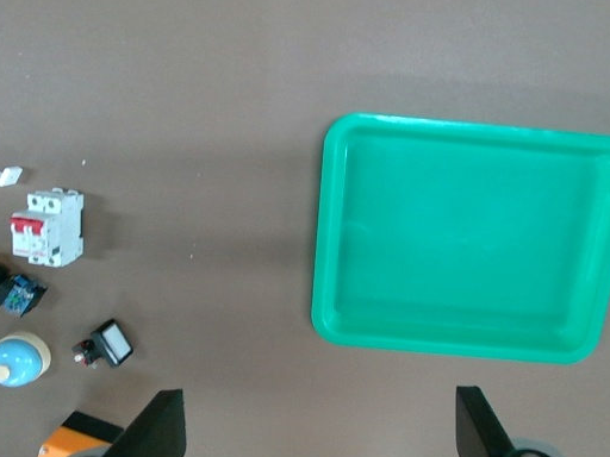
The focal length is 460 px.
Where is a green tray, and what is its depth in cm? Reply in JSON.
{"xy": [471, 237], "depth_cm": 52.9}
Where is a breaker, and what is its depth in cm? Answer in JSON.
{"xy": [47, 237], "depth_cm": 47.1}
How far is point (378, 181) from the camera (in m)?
0.516
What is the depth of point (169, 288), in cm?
55.2
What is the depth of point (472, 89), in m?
0.489
